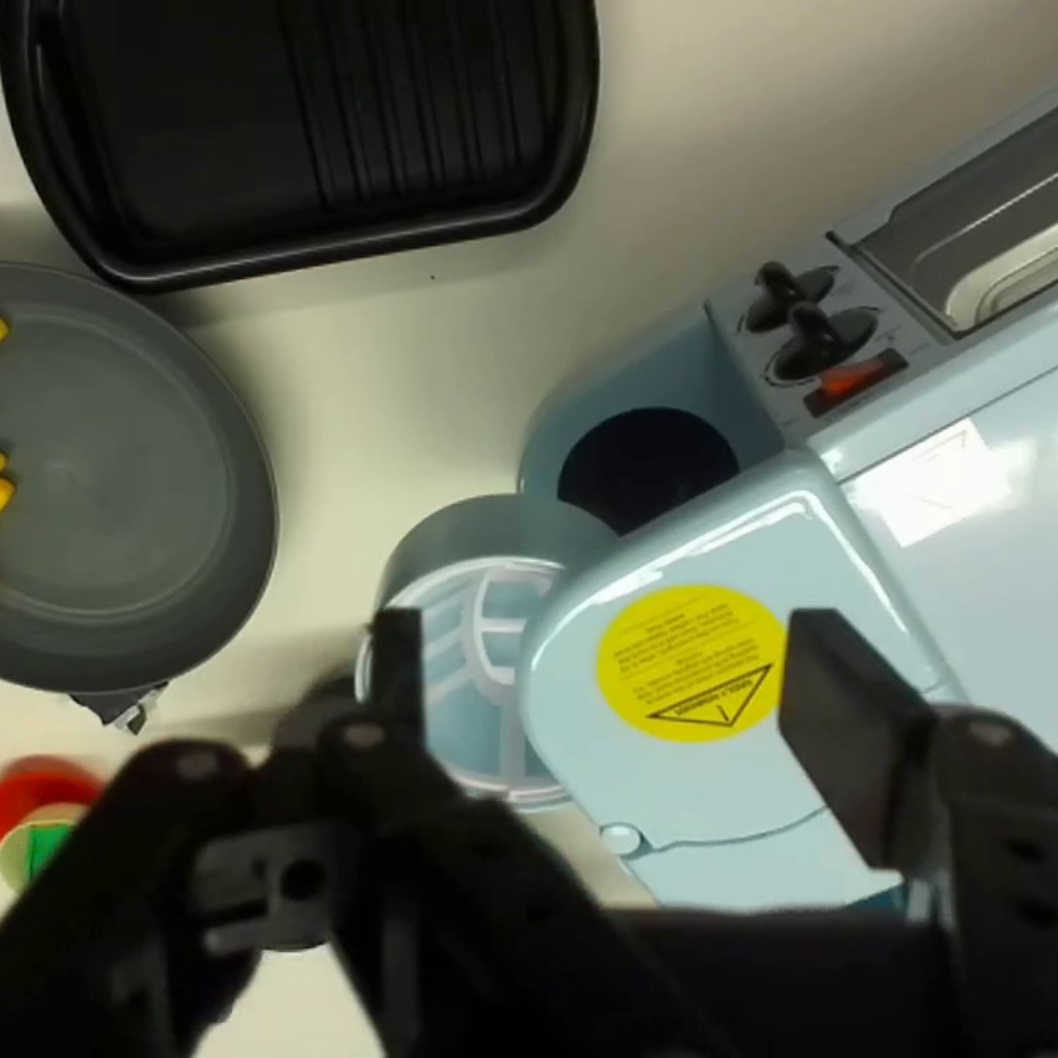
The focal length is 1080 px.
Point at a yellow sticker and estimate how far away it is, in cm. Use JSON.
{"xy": [694, 644], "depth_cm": 36.5}
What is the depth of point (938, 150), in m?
0.49
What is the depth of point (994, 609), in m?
0.36
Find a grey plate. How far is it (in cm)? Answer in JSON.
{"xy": [125, 548], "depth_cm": 62.9}
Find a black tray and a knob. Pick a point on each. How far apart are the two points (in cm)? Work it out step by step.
Black tray: at (256, 134), depth: about 51.5 cm
Knob: at (766, 310), depth: about 45.0 cm
Difference across the image: about 24.2 cm
Depth difference = 51.5 - 45.0 = 6.5 cm
Straight-line distance = sqrt(difference across the image^2 + depth difference^2) = sqrt(24.2^2 + 6.5^2) = 25.1 cm
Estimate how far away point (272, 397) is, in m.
0.58
